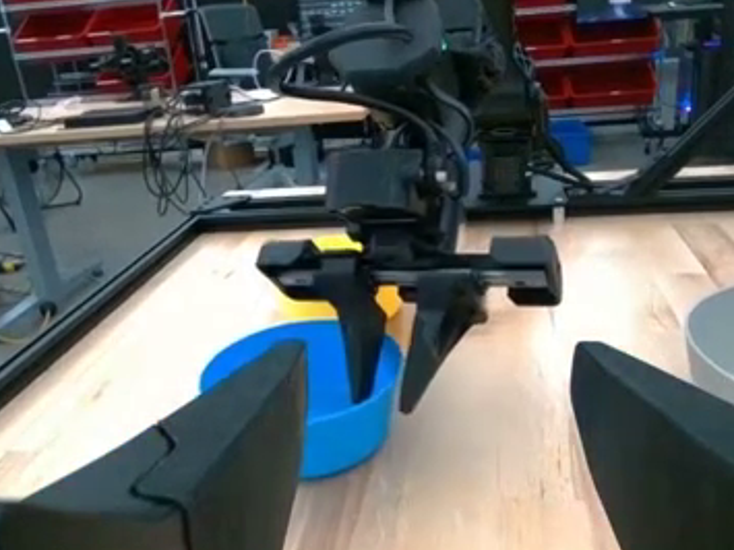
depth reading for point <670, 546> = 7.7 centimetres
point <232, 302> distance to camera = 62.4 centimetres
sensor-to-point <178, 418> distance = 7.9 centimetres
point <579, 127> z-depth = 444.8 centimetres
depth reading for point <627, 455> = 8.7 centimetres
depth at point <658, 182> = 73.3 centimetres
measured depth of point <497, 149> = 73.4 centimetres
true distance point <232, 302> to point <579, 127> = 425.4 centimetres
